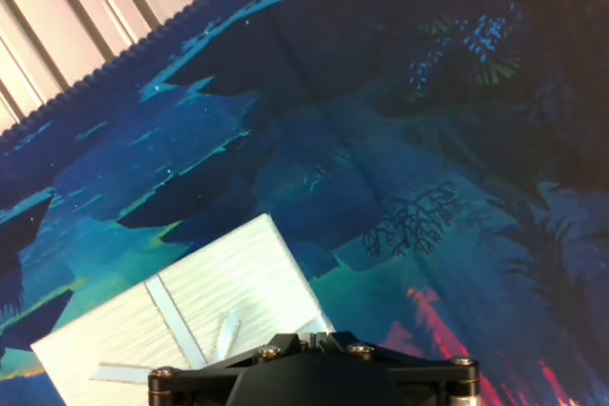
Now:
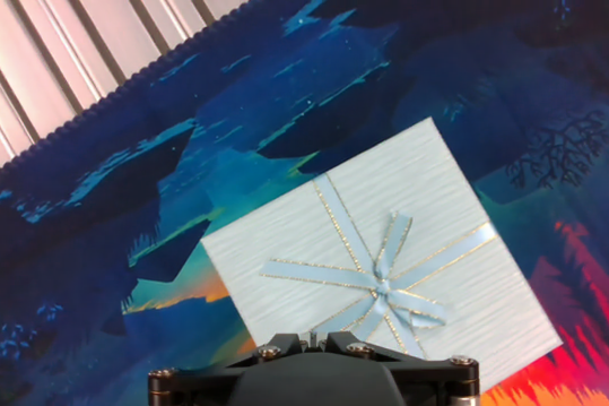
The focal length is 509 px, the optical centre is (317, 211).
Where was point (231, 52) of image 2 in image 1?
[86, 120]
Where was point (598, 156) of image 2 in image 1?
[449, 225]
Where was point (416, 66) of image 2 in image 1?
[275, 136]
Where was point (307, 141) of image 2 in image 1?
[168, 211]
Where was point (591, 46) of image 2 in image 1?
[445, 118]
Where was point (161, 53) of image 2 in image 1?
[16, 121]
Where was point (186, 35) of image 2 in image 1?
[41, 102]
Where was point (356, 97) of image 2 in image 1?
[216, 167]
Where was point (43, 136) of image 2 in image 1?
out of view
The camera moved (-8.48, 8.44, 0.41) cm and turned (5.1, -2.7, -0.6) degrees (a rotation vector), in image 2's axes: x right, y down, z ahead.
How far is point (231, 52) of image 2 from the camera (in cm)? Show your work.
Match in image 1: (86, 120)
Lens distortion: small
Corrected for the turn = (86, 120) rotated by (-5.1, 2.7, 0.6) degrees = (118, 165)
Shift in x = 118 − 231 = -113 px
Pixels from centre = 118 − 317 = -199 px
Depth = (focal length × move right − pixels from centre × move ahead) / shift = (509 × (-8.48) − (-199) × 0.41) / (-113) = (-4316.32 − (-81.59)) / (-113) = -4234.73 / (-113) = 37.5 cm
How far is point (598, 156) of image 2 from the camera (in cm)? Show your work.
Match in image 1: (449, 225)
Lens distortion: small
Corrected for the turn = (449, 225) rotated by (-5.1, 2.7, 0.6) degrees = (476, 273)
Shift in x = 476 − 598 = -122 px
Pixels from centre = 476 − 317 = 159 px
Depth = (focal length × move right − pixels from centre × move ahead) / shift = (509 × (-8.48) − 159 × 0.41) / (-122) = (-4316.32 − 65.19) / (-122) = -4381.51 / (-122) = 35.9 cm
